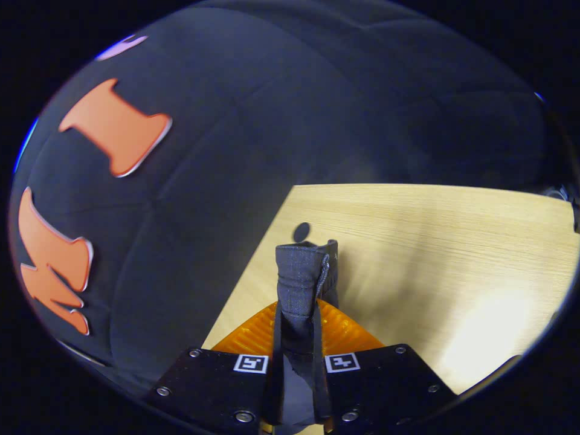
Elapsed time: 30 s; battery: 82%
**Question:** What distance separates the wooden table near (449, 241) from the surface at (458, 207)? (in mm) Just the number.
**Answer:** 61

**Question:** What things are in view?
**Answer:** A light wooden surface, dark fabric with large letters, a dark grey cloth item, and a gripper with orange fingers and black-and-white markers.

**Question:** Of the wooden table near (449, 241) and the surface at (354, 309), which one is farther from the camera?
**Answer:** surface at (354, 309)

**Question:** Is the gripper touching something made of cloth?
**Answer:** Yes, a dark grey cloth item is between its fingers.

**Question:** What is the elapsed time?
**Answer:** The elapsed time is 30 s.

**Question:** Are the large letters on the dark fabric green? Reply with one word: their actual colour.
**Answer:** Orange

